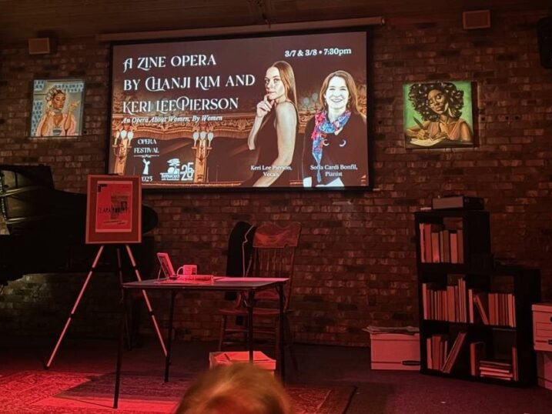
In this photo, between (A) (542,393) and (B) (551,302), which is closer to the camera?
(A) (542,393)

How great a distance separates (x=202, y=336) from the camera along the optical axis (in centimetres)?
575

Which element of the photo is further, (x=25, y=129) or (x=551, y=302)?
(x=25, y=129)

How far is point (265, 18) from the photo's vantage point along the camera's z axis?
587 cm

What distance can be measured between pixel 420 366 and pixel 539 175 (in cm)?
234

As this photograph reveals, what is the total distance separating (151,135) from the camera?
6.00m

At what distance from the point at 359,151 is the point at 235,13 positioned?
2034 millimetres

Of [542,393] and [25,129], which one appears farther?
[25,129]

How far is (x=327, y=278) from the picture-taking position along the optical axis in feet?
18.4

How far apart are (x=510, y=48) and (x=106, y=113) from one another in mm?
4374

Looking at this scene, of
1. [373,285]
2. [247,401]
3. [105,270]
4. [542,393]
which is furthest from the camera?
[373,285]

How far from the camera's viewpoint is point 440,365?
13.9 ft

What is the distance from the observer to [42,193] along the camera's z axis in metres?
4.61

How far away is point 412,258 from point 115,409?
3329 millimetres

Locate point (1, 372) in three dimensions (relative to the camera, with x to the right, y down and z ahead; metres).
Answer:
(-2.12, 1.27, 4.17)

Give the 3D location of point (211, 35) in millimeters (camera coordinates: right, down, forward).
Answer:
(-721, -1909, 6044)

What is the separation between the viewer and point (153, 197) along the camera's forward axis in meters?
6.00

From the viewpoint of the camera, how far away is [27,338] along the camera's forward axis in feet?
19.2

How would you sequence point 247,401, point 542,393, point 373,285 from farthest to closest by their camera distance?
point 373,285 > point 542,393 > point 247,401

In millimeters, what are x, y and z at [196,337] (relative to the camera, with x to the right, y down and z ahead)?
(-844, 1388, 5770)

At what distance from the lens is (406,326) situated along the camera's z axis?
5.23 m

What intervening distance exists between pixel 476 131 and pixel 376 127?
3.22ft

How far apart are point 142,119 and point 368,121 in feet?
8.13
